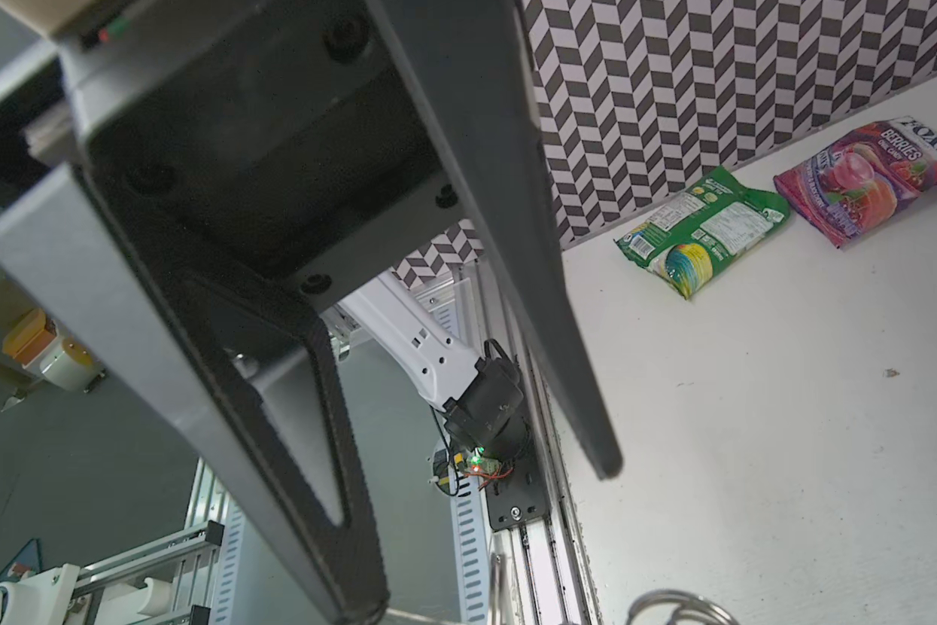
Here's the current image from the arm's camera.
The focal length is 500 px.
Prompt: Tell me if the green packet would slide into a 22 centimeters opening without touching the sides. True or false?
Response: true

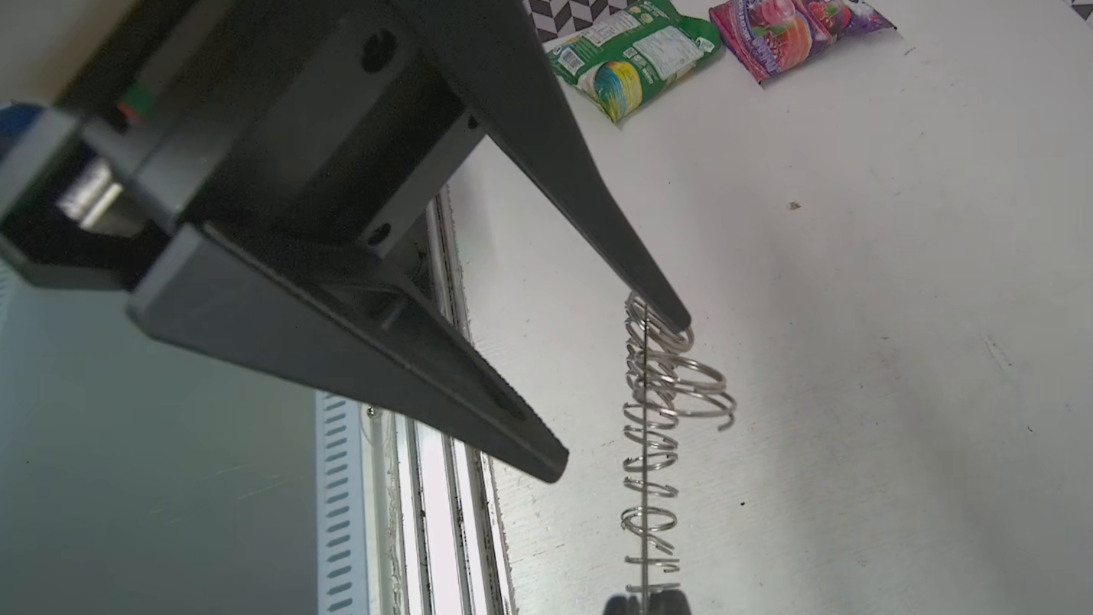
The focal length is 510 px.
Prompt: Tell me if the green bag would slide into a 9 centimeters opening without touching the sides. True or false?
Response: false

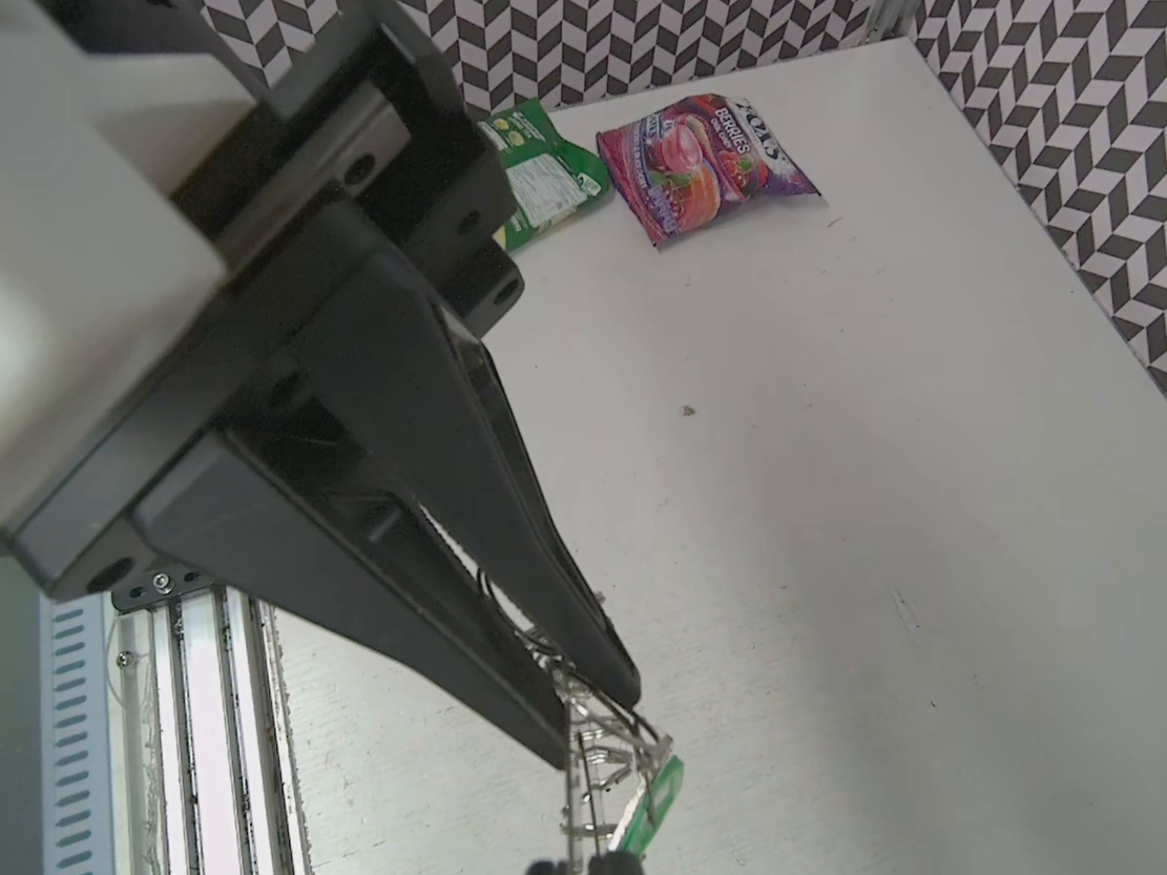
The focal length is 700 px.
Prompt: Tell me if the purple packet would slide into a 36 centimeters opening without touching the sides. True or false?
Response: true

